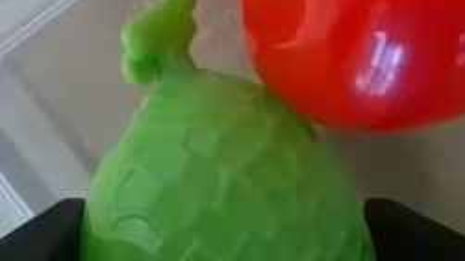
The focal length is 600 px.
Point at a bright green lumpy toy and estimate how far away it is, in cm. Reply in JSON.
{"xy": [228, 260], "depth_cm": 8.4}
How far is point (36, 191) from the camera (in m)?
0.14
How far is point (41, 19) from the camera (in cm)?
13.1
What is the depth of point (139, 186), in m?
0.09
